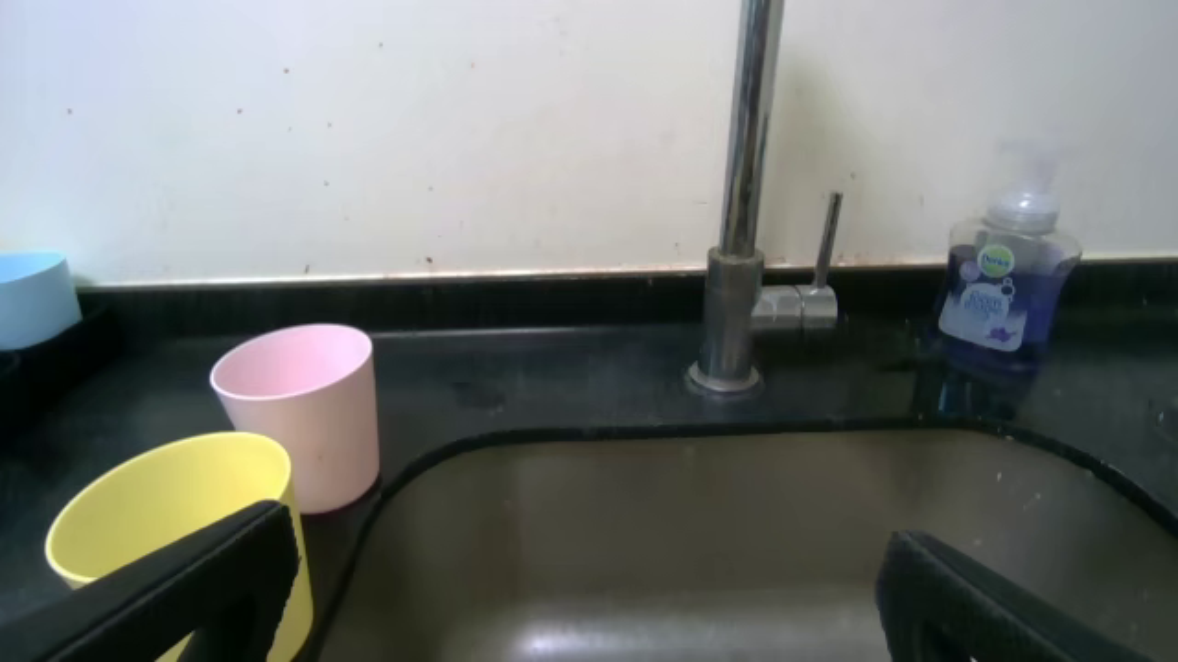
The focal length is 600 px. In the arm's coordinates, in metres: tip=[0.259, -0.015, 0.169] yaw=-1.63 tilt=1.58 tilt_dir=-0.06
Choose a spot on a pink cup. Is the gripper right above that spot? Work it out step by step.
Pink cup: at (299, 414)
Where the gripper would land: below the image
Offset right in the image ≈ -0.145 m
Offset up in the image ≈ 0.164 m
Image right, in the arm's axes = (cos(yaw), sin(yaw)) = (cos(-1.63), sin(-1.63)) = (-0.059, -0.998)
Image up, in the arm's axes = (-sin(yaw), cos(yaw)) = (0.998, -0.059)
Move = offset right × image right + offset up × image up = -0.145 × (-0.059, -0.998) + 0.164 × (0.998, -0.059) = (0.172, 0.135) m
New position = tip + move = (0.259, -0.015) + (0.172, 0.135) = (0.431, 0.120) m
Length of the move = √(0.172² + 0.135²) = 0.219 m
Lined up (within 0.02 m)? 0.219 ≥ 0.02, so no
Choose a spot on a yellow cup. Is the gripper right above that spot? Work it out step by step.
Yellow cup: at (184, 488)
Where the gripper would land: below the image
Offset right in the image ≈ -0.174 m
Offset up in the image ≈ 0.117 m
Image right, in the arm's axes = (cos(yaw), sin(yaw)) = (cos(-1.63), sin(-1.63)) = (-0.059, -0.998)
Image up, in the arm's axes = (-sin(yaw), cos(yaw)) = (0.998, -0.059)
Move = offset right × image right + offset up × image up = -0.174 × (-0.059, -0.998) + 0.117 × (0.998, -0.059) = (0.127, 0.167) m
New position = tip + move = (0.259, -0.015) + (0.127, 0.167) = (0.386, 0.152) m
Length of the move = √(0.127² + 0.167²) = 0.210 m
Lined up (within 0.02 m)? 0.210 ≥ 0.02, so no
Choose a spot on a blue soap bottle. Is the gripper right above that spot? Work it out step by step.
Blue soap bottle: at (1004, 276)
Where the gripper would land: below the image
Offset right in the image ≈ 0.274 m
Offset up in the image ≈ 0.313 m
Image right, in the arm's axes = (cos(yaw), sin(yaw)) = (cos(-1.63), sin(-1.63)) = (-0.059, -0.998)
Image up, in the arm's axes = (-sin(yaw), cos(yaw)) = (0.998, -0.059)
Move = offset right × image right + offset up × image up = 0.274 × (-0.059, -0.998) + 0.313 × (0.998, -0.059) = (0.296, -0.292) m
New position = tip + move = (0.259, -0.015) + (0.296, -0.292) = (0.555, -0.307) m
Length of the move = √(0.296² + (-0.292)²) = 0.416 m
Lined up (within 0.02 m)? 0.416 ≥ 0.02, so no
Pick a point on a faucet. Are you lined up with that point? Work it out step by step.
Faucet: at (746, 205)
Where the gripper would land: below the image
Offset right in the image ≈ 0.090 m
Offset up in the image ≈ 0.290 m
Image right, in the arm's axes = (cos(yaw), sin(yaw)) = (cos(-1.63), sin(-1.63)) = (-0.059, -0.998)
Image up, in the arm's axes = (-sin(yaw), cos(yaw)) = (0.998, -0.059)
Move = offset right × image right + offset up × image up = 0.090 × (-0.059, -0.998) + 0.290 × (0.998, -0.059) = (0.284, -0.107) m
New position = tip + move = (0.259, -0.015) + (0.284, -0.107) = (0.543, -0.122) m
Length of the move = √(0.284² + (-0.107)²) = 0.303 m
Lined up (within 0.02 m)? 0.303 ≥ 0.02, so no
